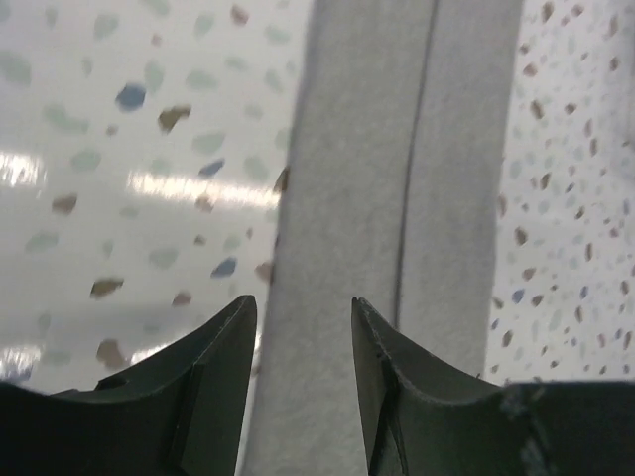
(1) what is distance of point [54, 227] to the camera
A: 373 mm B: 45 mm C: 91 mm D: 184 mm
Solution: D
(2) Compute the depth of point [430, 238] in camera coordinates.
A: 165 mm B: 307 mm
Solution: B
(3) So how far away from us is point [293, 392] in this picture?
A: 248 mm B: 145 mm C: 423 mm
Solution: A
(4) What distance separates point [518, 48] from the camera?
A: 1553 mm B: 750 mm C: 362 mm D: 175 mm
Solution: C
